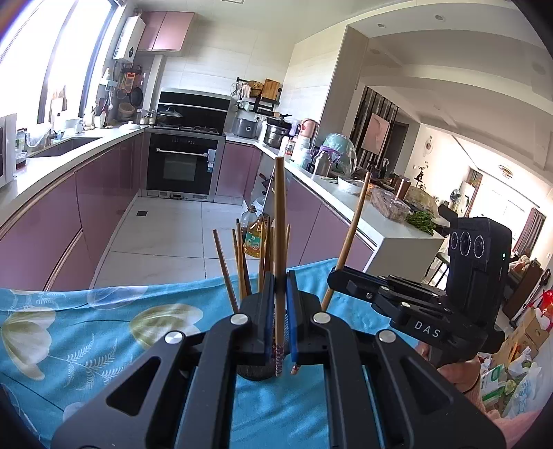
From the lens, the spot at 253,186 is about 231.5 cm away.
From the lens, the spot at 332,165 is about 155.9 cm away.
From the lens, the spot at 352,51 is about 135.3 cm away.
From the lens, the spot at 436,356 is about 12.4 cm away.
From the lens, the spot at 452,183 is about 390.5 cm away.
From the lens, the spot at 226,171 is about 230.2 cm away.
